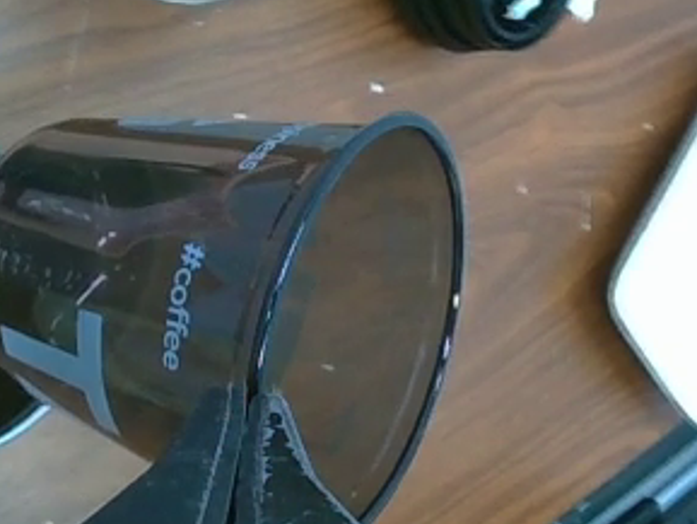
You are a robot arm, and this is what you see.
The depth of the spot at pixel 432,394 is 22 cm.
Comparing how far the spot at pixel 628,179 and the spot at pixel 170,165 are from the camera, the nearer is the spot at pixel 170,165.
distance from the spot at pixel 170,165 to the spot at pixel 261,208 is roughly 3 cm
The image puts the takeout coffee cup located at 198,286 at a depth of 16 cm.
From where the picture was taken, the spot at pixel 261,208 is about 16 cm away.
